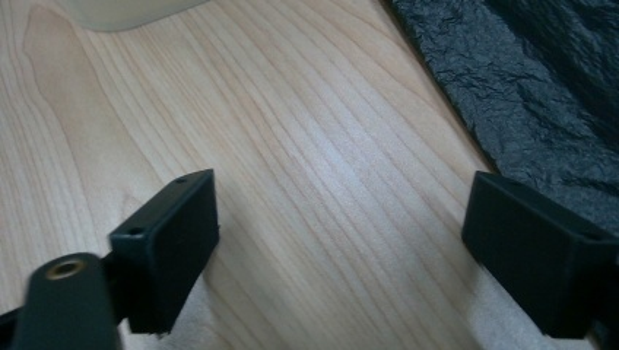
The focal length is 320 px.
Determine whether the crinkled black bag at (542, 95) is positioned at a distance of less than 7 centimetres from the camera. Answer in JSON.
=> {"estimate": false}
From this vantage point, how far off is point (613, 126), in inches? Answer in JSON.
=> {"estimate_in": 4.7}
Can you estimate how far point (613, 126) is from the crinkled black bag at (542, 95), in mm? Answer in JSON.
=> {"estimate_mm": 26}
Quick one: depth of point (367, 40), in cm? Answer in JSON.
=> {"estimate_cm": 14.4}
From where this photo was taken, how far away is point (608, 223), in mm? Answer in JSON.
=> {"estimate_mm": 102}
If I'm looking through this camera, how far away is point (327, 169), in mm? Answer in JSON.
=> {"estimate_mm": 113}
